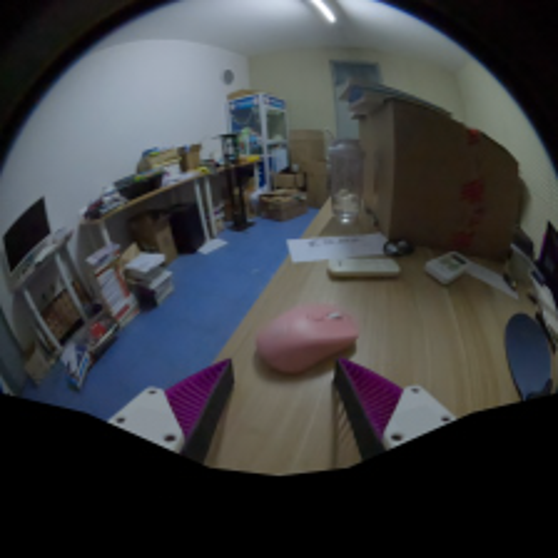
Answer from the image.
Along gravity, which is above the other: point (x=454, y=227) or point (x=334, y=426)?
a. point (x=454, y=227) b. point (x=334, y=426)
a. point (x=454, y=227)
